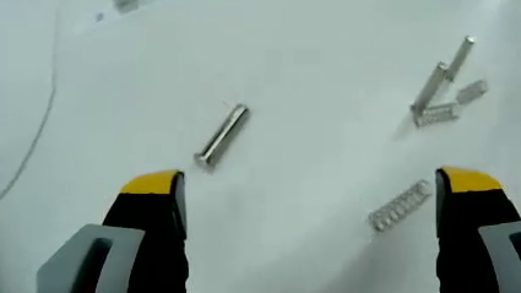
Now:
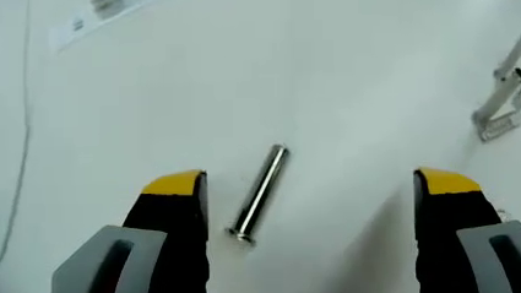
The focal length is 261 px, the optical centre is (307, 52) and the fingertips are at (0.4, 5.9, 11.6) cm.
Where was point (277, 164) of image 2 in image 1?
[239, 117]
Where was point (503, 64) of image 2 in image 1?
[452, 63]
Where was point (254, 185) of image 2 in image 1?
[219, 128]
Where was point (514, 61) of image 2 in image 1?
[461, 60]
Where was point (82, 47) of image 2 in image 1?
[101, 37]
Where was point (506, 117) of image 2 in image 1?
[446, 107]
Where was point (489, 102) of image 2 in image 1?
[424, 91]
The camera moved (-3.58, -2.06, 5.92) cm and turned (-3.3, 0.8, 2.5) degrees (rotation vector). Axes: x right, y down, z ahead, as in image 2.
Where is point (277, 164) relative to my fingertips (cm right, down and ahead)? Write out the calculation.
Same point in image 1: (239, 117)
Lens distortion: small
Without the rotation = (239, 117) rotated by (3.3, -0.8, -2.5) degrees = (239, 104)
Disparity in y = 104 - 164 = -60 px
Pixels from centre = 104 - 52 = 52 px
Depth = (focal length * move down - pixels from centre * move ahead) / disparity = (261 * (-2.06) - 52 * 5.92) / (-60) = (-537.66 - 307.84) / (-60) = -845.5 / (-60) = 14.1 cm
Right of the camera ≈ -1.7 cm
Down from the camera ≈ 6.5 cm
From the fingertips = (right, down, depth) - fingertips = (-1.7, 6.5, 14.1) - (0.4, 5.9, 11.6) = (-2.1, 0.6, 2.5) cm
Between the fingers? no
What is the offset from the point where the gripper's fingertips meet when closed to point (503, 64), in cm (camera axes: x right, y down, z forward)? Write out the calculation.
Same point in image 1: (452, 63)
Lens distortion: too large to triangulate
Estimated depth ≈ 20.6 cm
Right of the camera ≈ 19.6 cm
Down from the camera ≈ 1.2 cm
From the fingertips = (right, down, depth) - fingertips = (19.6, 1.2, 20.6) - (0.4, 5.9, 11.6) = (19.2, -4.7, 9.0) cm
Between the fingers? no
